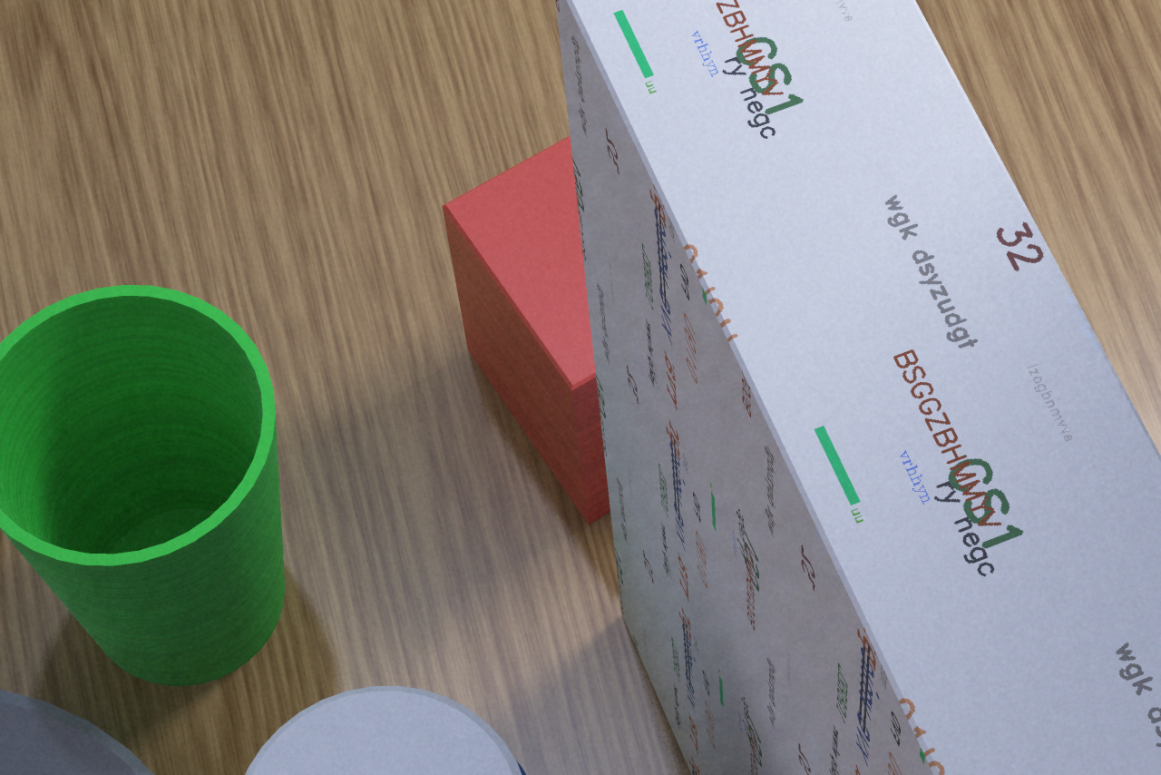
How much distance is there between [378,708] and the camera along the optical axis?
672 millimetres

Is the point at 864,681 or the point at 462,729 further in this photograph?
the point at 462,729

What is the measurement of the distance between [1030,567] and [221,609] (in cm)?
31.4

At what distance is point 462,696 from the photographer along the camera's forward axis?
825 mm

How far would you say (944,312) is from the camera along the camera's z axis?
1.781 feet

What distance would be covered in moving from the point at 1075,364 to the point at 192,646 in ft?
1.074

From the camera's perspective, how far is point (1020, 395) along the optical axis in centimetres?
53.5

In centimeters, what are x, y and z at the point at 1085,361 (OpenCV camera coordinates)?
(8.4, -0.4, 53.7)

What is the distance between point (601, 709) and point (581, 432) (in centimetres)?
7.4

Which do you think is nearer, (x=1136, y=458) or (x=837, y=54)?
(x=1136, y=458)

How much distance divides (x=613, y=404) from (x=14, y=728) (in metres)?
0.196

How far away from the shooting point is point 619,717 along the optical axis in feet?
2.691

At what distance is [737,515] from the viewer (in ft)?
1.964

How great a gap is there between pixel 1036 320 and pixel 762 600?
3.66 inches

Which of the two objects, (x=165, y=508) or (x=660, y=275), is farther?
(x=165, y=508)

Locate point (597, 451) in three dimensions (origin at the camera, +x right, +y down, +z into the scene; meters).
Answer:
(0.004, 0.016, 0.813)

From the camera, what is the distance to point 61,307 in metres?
0.772

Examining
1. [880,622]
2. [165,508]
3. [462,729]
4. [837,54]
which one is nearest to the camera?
[880,622]

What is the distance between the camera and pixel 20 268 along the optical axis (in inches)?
35.13

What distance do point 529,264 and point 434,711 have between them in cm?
15.9

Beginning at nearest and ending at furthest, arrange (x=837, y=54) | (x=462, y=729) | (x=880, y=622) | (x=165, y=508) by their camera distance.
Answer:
(x=880, y=622), (x=837, y=54), (x=462, y=729), (x=165, y=508)

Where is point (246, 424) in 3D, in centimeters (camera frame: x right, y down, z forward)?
(-8.2, 0.9, 79.5)

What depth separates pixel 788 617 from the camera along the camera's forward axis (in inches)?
23.00
